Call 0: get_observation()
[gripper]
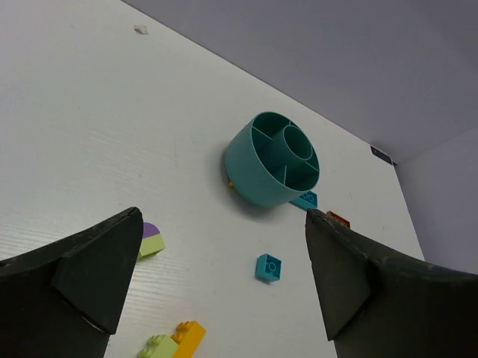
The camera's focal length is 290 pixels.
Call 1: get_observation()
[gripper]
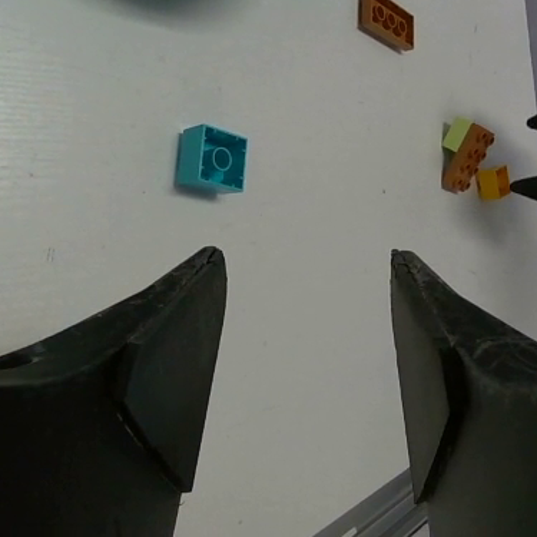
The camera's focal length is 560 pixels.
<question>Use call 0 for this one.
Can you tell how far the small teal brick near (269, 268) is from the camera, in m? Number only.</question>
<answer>0.443</answer>
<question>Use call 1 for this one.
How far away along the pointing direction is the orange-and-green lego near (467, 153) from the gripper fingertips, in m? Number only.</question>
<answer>0.286</answer>
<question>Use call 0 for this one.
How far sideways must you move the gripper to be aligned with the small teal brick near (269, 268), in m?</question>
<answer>0.059 to the right</answer>
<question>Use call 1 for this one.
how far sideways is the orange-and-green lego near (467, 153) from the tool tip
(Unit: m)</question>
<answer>0.135 to the right</answer>
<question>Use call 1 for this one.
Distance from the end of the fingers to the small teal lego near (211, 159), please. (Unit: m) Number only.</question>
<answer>0.172</answer>
